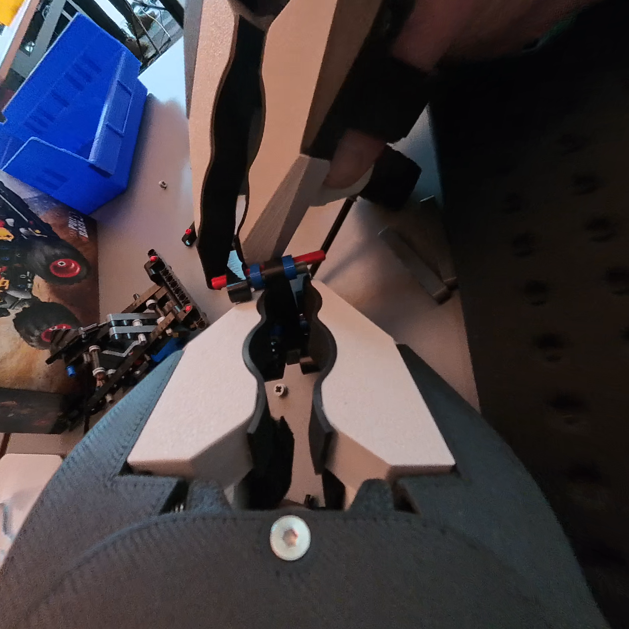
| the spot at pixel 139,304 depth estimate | 23.9 centimeters. |
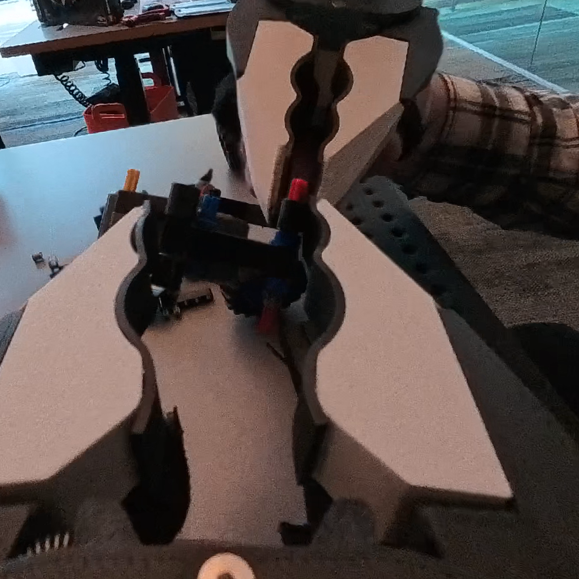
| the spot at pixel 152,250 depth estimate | 12.4 centimeters. |
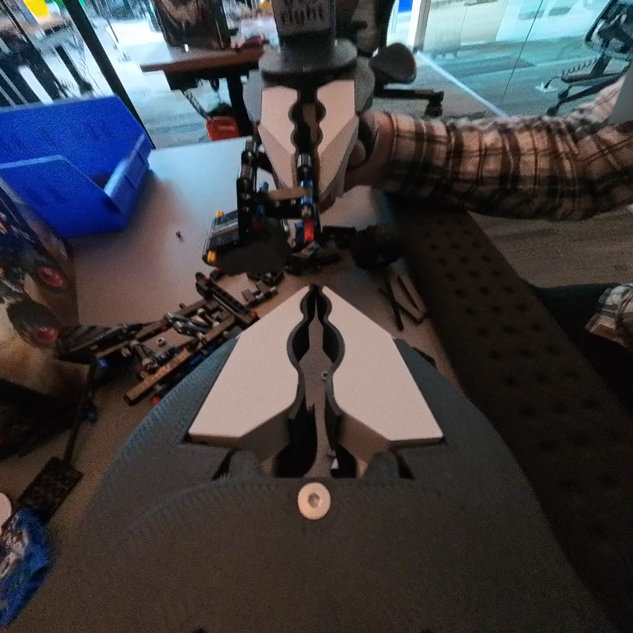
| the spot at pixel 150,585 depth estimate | 4.0 centimeters. |
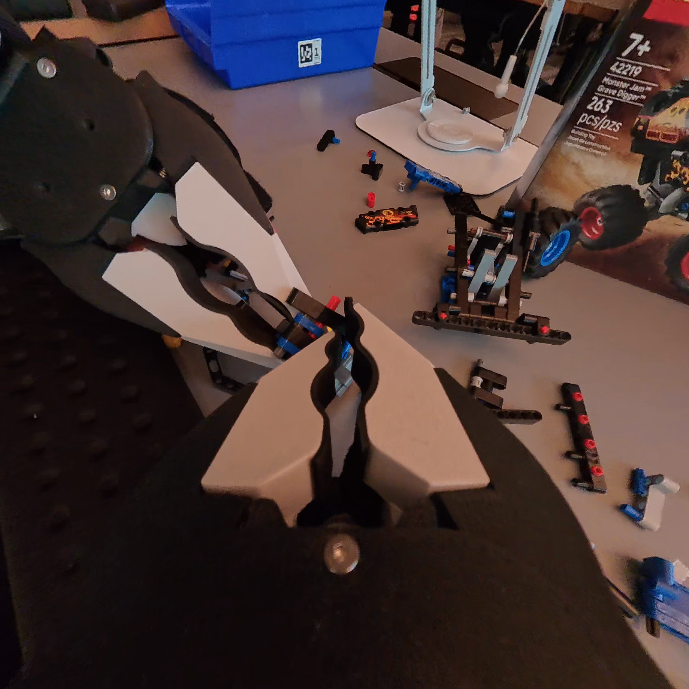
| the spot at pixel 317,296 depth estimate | 25.2 centimeters. |
